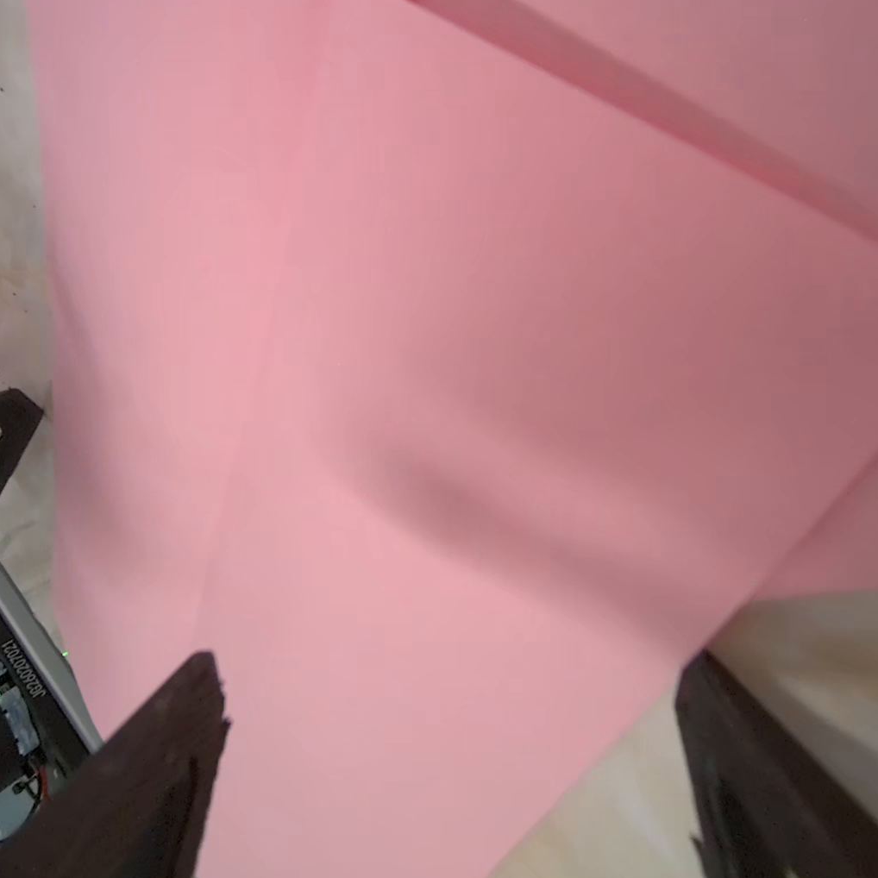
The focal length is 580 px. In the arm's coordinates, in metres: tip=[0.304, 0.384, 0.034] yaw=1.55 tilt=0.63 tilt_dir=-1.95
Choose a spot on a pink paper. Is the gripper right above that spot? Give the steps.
Pink paper: pixel (481, 377)
Going straight down, the gripper lands at: (517, 619)
Gap right in the image ≈ -0.007 m
Gap up in the image ≈ 0.045 m
Image right, in the arm's axes = (cos(yaw), sin(yaw)) = (cos(1.55), sin(1.55)) = (0.021, 1.000)
Image up, in the arm's axes = (-sin(yaw), cos(yaw)) = (-1.000, 0.021)
Move = gap right × image right + gap up × image up = -0.007 × (0.021, 1.000) + 0.045 × (-1.000, 0.021) = (-0.045, -0.006) m
Target = tip + move = (0.304, 0.384) + (-0.045, -0.006) = (0.259, 0.378) m
Distance to move = √((-0.045)² + (-0.006)²) = 0.045 m
Lined up (within 0.02 m)? 0.045 ≥ 0.02, so no
